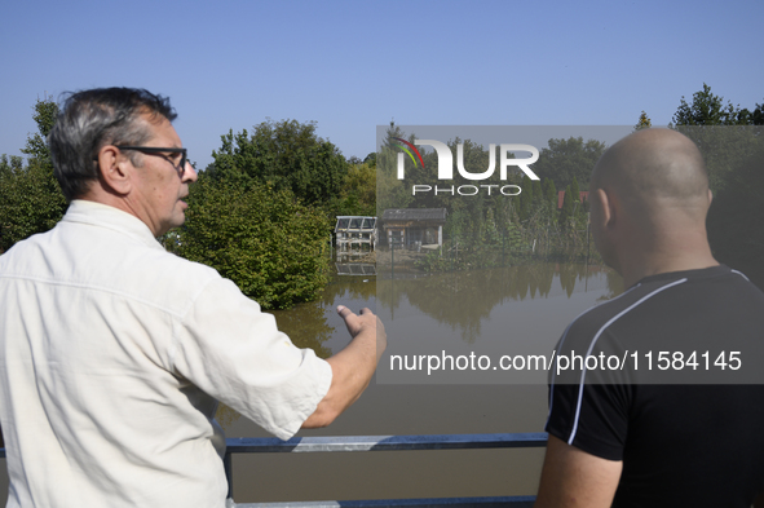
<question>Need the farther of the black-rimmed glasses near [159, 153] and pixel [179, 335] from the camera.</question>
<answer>It would be the black-rimmed glasses near [159, 153].</answer>
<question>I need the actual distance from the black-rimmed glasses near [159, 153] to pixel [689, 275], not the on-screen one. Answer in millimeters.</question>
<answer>Just about 778 mm.</answer>
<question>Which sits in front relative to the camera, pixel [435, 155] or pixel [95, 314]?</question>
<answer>Pretty sure it's pixel [95, 314].</answer>
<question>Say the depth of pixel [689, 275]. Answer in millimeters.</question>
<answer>949 mm.</answer>
